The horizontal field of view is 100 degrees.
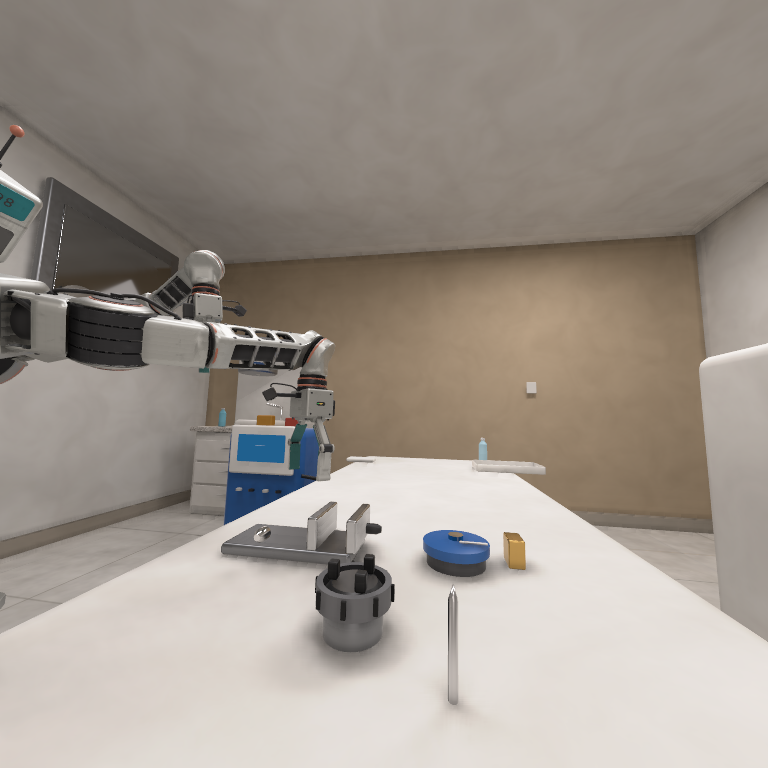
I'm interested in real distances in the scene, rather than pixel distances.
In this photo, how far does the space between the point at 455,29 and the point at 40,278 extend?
10.131ft

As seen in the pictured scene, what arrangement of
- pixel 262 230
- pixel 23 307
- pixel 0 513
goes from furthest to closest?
1. pixel 262 230
2. pixel 0 513
3. pixel 23 307

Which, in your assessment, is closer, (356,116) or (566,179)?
(356,116)

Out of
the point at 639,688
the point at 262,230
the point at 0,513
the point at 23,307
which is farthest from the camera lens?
the point at 262,230

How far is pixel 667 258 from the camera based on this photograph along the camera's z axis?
3.40m

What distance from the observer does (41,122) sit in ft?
7.40

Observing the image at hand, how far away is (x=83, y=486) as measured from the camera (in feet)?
8.70

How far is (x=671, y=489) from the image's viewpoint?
3.14m

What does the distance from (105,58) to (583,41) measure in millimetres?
2665

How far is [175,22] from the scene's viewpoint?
65.51 inches

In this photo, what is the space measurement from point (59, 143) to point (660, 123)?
432.7 centimetres

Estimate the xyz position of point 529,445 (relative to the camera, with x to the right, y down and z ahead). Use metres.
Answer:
(1.544, 0.653, 3.399)

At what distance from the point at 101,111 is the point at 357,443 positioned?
11.036ft

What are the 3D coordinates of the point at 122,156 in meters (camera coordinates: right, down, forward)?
(-2.070, -1.801, 2.535)

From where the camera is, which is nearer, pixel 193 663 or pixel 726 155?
pixel 193 663

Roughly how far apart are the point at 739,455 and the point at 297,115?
9.932ft

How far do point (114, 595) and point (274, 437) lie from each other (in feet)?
5.51

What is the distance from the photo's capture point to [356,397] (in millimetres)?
3766

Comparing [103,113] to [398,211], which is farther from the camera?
[398,211]

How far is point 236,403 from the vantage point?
12.985 ft

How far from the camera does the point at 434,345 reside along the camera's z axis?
12.103 feet

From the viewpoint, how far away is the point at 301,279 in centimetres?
406.4

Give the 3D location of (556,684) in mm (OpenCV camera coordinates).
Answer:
(177, 308, 328)
